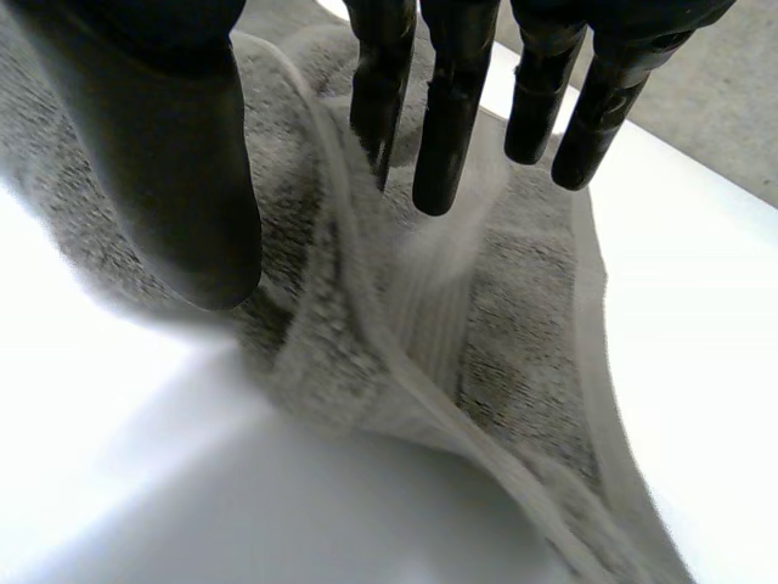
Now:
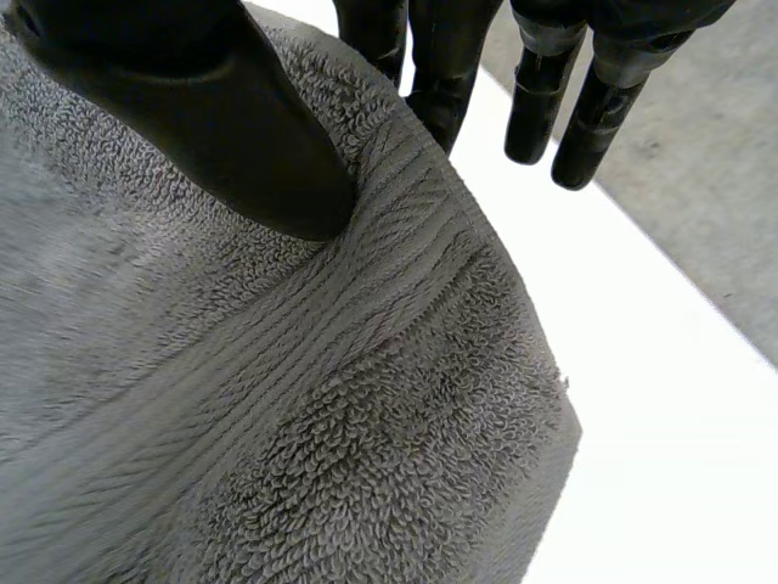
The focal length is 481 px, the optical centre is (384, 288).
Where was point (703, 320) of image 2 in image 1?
[750, 209]
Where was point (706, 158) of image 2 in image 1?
[715, 51]
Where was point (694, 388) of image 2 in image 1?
[767, 270]
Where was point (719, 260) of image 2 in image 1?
[749, 149]
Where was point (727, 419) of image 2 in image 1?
out of view
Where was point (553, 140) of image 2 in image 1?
hidden
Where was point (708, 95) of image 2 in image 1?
out of view
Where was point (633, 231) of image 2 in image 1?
[658, 141]
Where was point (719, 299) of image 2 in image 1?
[759, 188]
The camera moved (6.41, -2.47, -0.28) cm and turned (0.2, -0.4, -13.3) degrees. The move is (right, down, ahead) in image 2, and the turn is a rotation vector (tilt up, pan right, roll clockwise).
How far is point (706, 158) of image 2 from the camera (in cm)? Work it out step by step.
In image 1: (715, 51)
Lens distortion: small
With the camera's turn undone = (715, 51) rotated by (-0.2, 0.4, 13.3) degrees = (765, 135)
Disparity in x = 765 - 706 = 59 px
Pixels from centre = 765 - 384 = 381 px
Depth = (focal length * move right - pixels from centre * move ahead) / disparity = (481 * 6.41 - 381 * (-0.28)) / 59 = (3083.21 - (-106.68)) / 59 = 3189.89 / 59 = 54.1 cm
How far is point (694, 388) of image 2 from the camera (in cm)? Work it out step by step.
In image 1: (767, 270)
Lens distortion: small
With the camera's turn undone = (767, 270) rotated by (-0.2, 0.4, 13.3) degrees = (766, 361)
Disparity in x = 766 - 694 = 72 px
Pixels from centre = 766 - 384 = 382 px
Depth = (focal length * move right - pixels from centre * move ahead) / disparity = (481 * 6.41 - 382 * (-0.28)) / 72 = (3083.21 - (-106.96)) / 72 = 3190.17 / 72 = 44.3 cm
